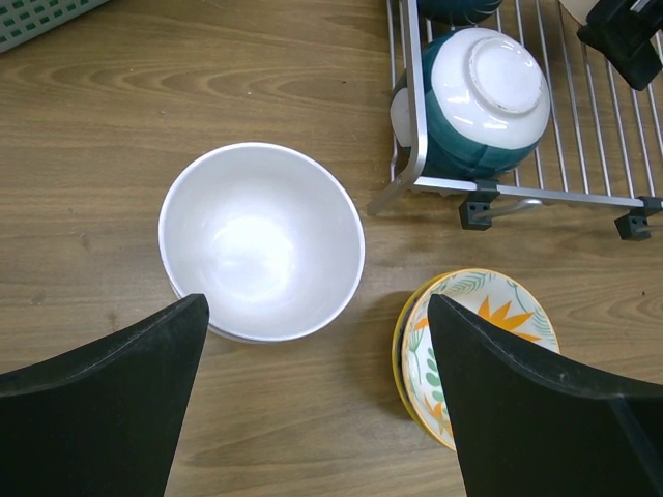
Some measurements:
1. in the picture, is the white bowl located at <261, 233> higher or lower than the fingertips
higher
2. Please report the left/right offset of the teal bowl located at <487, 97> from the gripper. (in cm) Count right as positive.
10.4
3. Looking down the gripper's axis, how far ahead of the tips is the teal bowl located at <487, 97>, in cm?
15.9
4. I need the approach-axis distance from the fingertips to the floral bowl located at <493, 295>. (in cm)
8.4
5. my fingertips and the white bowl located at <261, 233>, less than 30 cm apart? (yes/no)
yes
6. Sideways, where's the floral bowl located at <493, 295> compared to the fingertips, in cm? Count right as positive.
12.3
